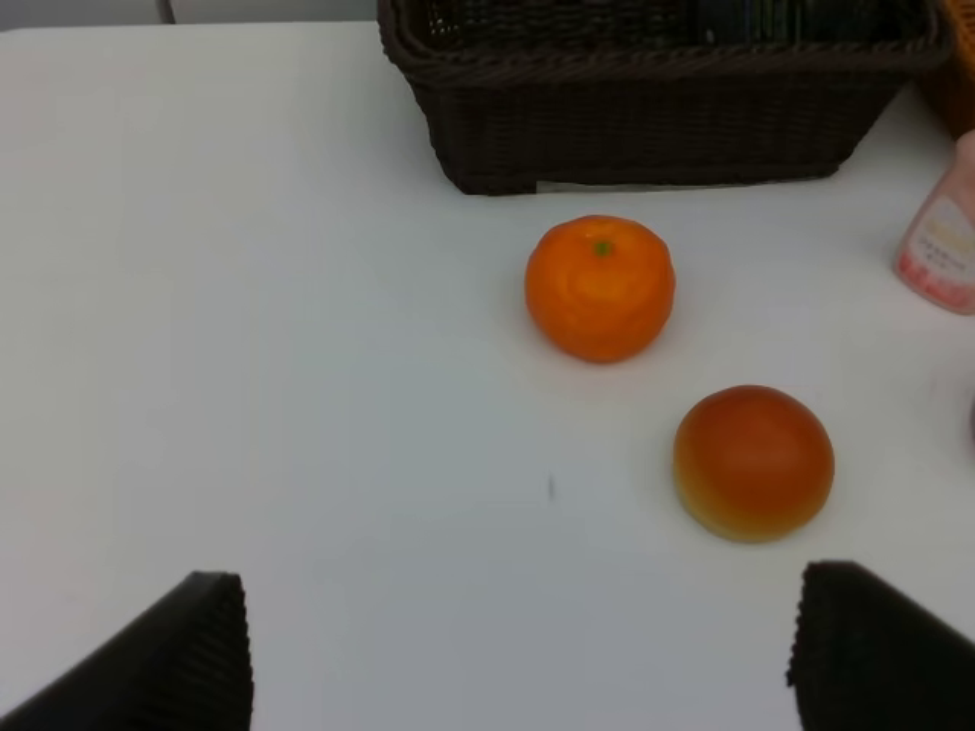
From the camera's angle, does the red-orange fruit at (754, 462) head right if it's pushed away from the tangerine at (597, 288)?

yes

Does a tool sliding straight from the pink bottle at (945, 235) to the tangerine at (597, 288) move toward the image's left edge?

yes

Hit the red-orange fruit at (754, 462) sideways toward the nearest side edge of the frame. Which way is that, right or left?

right

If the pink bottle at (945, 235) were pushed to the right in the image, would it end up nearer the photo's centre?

no

